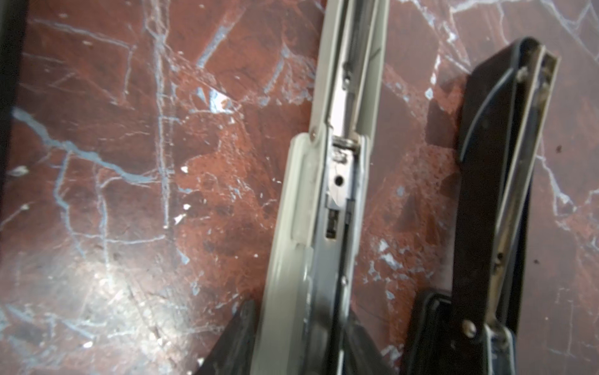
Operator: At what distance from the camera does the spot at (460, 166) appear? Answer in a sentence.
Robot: In this image, the depth of the spot at (460, 166) is roughly 5.1 in.
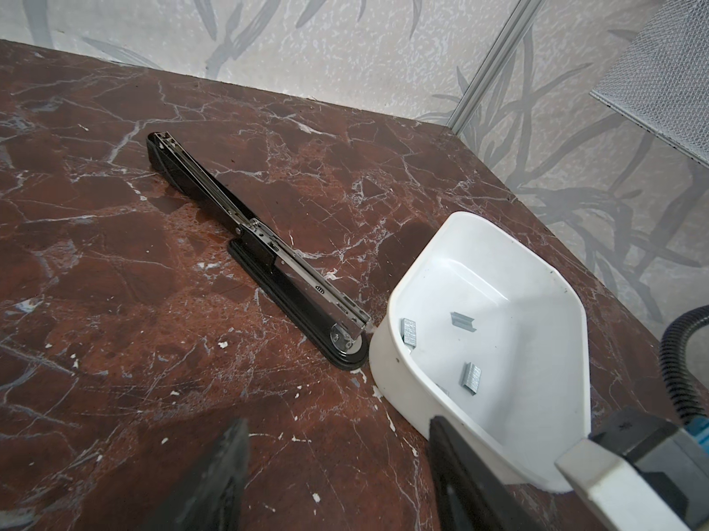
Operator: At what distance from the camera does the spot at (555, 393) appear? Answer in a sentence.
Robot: In this image, the depth of the spot at (555, 393) is roughly 10.5 in.
